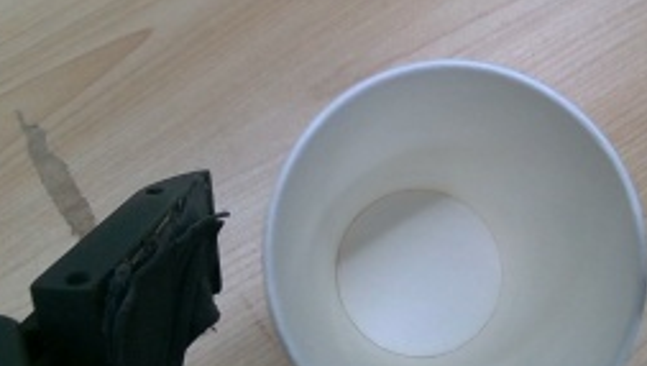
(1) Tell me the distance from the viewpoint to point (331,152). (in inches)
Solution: 4.8 in
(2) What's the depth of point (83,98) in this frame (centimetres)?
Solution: 20.1 cm
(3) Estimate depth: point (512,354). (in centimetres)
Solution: 12.6 cm
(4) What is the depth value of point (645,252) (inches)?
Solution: 3.2 in
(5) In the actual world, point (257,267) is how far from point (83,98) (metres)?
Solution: 0.085 m
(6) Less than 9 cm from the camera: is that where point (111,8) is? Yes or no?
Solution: no
